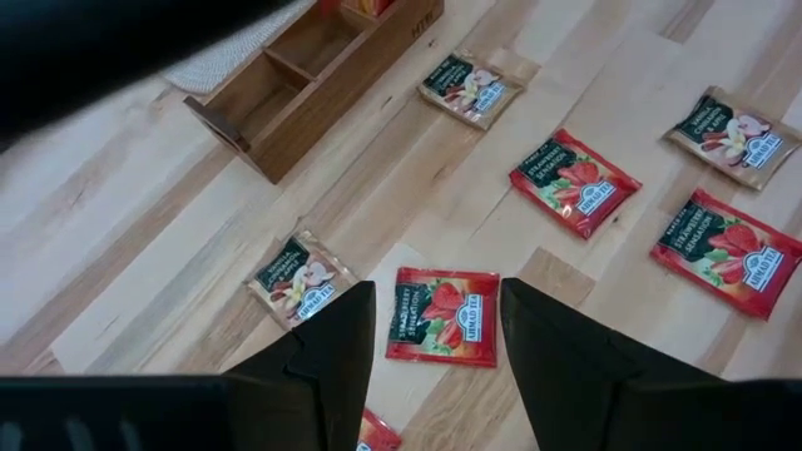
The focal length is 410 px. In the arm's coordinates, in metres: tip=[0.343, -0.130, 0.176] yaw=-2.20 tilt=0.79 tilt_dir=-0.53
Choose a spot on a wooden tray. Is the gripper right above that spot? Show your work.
Wooden tray: pixel (280, 125)
Going straight down, the gripper lands at: (444, 371)
Gap right in the image ≈ -0.122 m
Gap up in the image ≈ 0.180 m
Image right, in the arm's axes = (cos(yaw), sin(yaw)) = (cos(-2.20), sin(-2.20)) = (-0.589, -0.808)
Image up, in the arm's axes = (-sin(yaw), cos(yaw)) = (0.808, -0.589)
Move = gap right × image right + gap up × image up = -0.122 × (-0.589, -0.808) + 0.180 × (0.808, -0.589) = (0.217, -0.007) m
New position = tip + move = (0.343, -0.130) + (0.217, -0.007) = (0.560, -0.137) m
Length of the move = √(0.217² + (-0.007)²) = 0.217 m
Lined up (within 0.02 m)? 0.217 ≥ 0.02, so no
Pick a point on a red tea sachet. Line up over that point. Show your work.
Red tea sachet: pixel (717, 246)
Going straight down, the gripper lands at: (444, 371)
Gap right in the image ≈ 0.190 m
Gap up in the image ≈ 0.079 m
Image right, in the arm's axes = (cos(yaw), sin(yaw)) = (cos(-2.20), sin(-2.20)) = (-0.589, -0.808)
Image up, in the arm's axes = (-sin(yaw), cos(yaw)) = (0.808, -0.589)
Move = gap right × image right + gap up × image up = 0.190 × (-0.589, -0.808) + 0.079 × (0.808, -0.589) = (-0.048, -0.200) m
New position = tip + move = (0.343, -0.130) + (-0.048, -0.200) = (0.295, -0.330) m
Length of the move = √((-0.048)² + (-0.200)²) = 0.206 m
Lined up already (within 0.02 m)? 0.206 ≥ 0.02, so no
